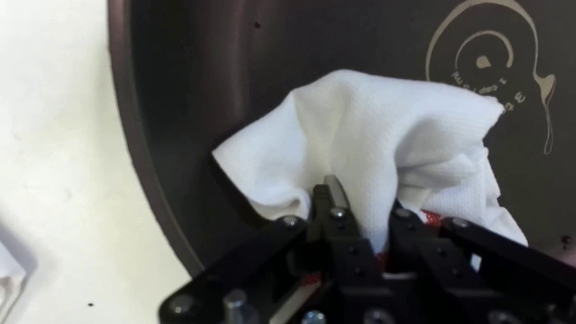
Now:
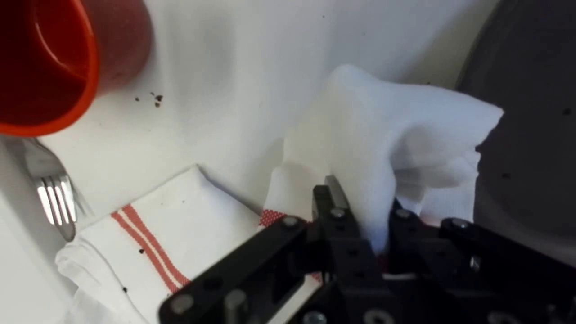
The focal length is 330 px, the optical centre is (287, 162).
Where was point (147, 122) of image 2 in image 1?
out of view
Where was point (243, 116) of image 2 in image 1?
out of view
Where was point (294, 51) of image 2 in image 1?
out of view
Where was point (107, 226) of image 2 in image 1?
out of view
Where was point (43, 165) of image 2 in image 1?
out of view
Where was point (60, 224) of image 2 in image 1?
out of view
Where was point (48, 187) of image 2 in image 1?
out of view
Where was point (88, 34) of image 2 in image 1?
out of view
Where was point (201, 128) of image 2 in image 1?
out of view
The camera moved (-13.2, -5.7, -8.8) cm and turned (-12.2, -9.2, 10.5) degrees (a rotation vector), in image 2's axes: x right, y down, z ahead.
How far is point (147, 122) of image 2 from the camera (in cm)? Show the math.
Same point in image 1: out of view, so can't triangulate
Depth by eye ≈ 24.3 cm
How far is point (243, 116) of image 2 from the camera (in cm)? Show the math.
Same point in image 1: out of view, so can't triangulate
Depth by eye ≈ 24.0 cm
